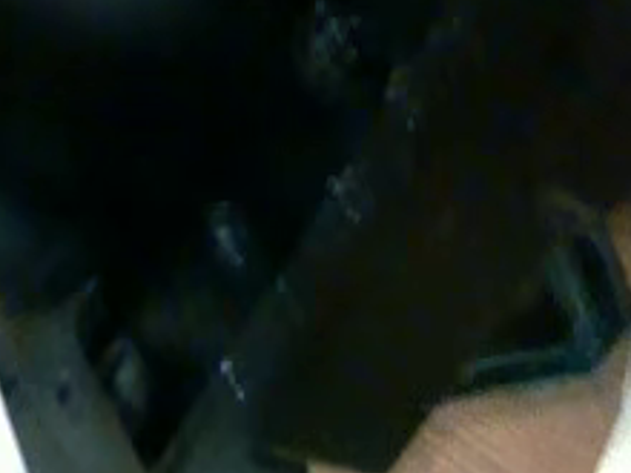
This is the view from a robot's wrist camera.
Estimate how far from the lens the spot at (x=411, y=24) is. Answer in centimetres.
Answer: Roughly 7.3 cm.
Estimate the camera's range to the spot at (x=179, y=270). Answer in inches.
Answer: About 3.3 in from the camera.
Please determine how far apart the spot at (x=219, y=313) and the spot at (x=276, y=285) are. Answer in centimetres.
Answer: That's roughly 0.7 cm.
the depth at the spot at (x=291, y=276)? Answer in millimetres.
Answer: Estimated at 72 mm.
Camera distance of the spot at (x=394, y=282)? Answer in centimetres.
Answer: Depth: 7.5 cm.
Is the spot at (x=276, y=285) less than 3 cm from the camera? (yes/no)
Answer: no
